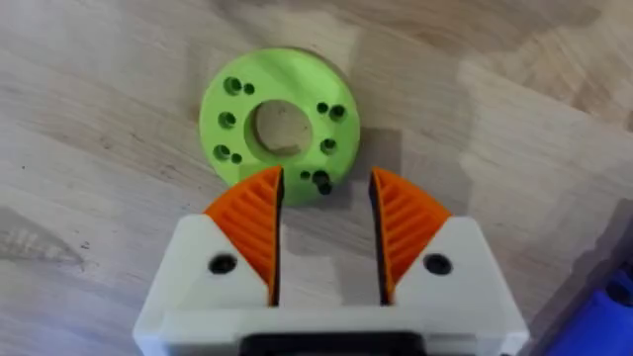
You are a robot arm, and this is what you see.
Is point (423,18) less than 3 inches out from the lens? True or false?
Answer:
false
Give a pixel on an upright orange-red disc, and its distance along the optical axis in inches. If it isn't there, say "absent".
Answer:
absent
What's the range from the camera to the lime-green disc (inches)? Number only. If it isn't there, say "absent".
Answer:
8.7
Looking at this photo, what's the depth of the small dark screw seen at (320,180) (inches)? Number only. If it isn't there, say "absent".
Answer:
8.3
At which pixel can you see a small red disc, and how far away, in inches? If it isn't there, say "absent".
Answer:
absent
